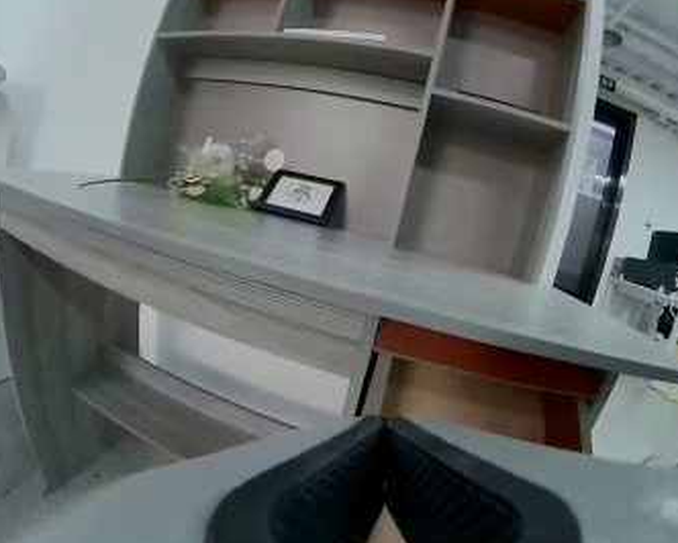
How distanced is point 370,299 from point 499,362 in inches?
4.92

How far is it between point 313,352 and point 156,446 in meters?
0.514

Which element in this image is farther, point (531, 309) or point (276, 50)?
point (276, 50)

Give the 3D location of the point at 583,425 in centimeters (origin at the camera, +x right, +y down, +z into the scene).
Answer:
(20.0, 13.3, 19.5)

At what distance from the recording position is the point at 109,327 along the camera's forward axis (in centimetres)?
67.2

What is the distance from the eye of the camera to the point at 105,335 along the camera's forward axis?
663 millimetres

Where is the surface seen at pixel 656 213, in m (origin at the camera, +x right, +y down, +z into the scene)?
(3.770, -0.706, 2.525)

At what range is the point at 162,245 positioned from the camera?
0.223 meters

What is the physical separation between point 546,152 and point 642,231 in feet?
12.549

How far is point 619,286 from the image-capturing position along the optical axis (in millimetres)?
2546

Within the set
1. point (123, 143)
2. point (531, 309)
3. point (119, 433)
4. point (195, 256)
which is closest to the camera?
point (195, 256)

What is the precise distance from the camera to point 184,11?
579 millimetres

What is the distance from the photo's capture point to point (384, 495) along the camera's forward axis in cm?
10.0

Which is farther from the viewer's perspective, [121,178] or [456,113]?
[121,178]

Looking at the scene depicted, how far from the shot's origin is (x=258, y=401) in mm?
776

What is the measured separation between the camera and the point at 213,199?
1.822 feet

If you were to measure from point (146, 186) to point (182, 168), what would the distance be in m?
0.156

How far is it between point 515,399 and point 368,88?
0.611 metres

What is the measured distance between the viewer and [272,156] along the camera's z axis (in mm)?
663

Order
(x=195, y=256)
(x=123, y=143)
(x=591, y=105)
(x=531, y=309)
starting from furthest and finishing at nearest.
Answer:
1. (x=123, y=143)
2. (x=591, y=105)
3. (x=531, y=309)
4. (x=195, y=256)

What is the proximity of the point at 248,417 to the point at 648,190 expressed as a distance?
14.653 ft

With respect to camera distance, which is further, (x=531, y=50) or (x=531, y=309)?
(x=531, y=50)

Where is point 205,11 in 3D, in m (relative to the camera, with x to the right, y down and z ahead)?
(-0.363, -0.658, 0.629)
